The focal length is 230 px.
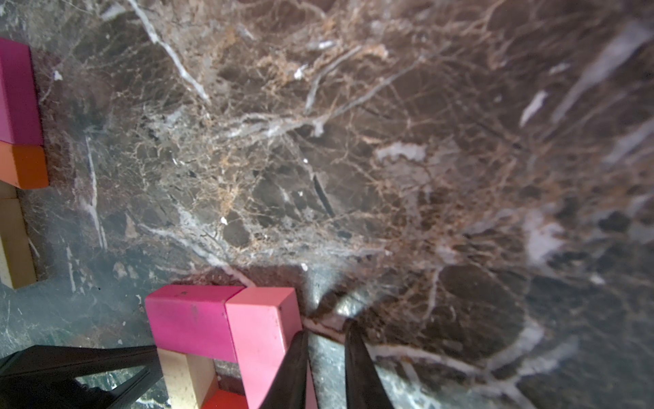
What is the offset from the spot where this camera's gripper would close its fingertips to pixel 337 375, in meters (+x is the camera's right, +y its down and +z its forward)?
(0.006, 0.018, 0.007)

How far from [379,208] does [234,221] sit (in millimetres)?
69

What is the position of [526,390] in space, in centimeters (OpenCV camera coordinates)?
(6.7, 5.5, 7.5)

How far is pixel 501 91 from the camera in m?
0.06

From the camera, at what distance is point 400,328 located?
0.287 feet

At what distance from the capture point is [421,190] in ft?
0.25

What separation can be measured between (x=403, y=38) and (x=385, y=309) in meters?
0.09

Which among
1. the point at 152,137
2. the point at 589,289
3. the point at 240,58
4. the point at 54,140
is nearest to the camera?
the point at 589,289

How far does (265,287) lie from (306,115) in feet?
0.24

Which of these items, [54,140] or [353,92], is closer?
[353,92]

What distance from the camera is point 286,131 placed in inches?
3.60

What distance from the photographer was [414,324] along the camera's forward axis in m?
0.09

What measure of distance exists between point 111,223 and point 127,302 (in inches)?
2.07

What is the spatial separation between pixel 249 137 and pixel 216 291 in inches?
2.82

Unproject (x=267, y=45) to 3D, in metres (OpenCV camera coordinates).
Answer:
(-0.022, -0.059, 0.088)

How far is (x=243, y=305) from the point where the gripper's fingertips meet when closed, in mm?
37

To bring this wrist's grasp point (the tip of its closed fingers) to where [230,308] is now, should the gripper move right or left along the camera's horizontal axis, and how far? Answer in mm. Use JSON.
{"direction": "left", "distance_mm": 41}

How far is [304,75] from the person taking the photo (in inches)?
3.35

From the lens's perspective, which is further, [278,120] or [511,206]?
[278,120]

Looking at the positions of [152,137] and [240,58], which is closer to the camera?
[240,58]

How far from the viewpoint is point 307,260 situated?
0.322 feet

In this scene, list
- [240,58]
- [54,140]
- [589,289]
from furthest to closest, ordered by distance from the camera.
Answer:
1. [54,140]
2. [240,58]
3. [589,289]

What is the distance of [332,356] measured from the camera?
0.10 m

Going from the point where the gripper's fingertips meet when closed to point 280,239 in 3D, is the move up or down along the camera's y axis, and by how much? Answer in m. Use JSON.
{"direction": "up", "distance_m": 0.038}

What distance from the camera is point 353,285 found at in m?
0.09

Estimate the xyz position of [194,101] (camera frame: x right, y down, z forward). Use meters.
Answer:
(-0.060, -0.047, 0.107)
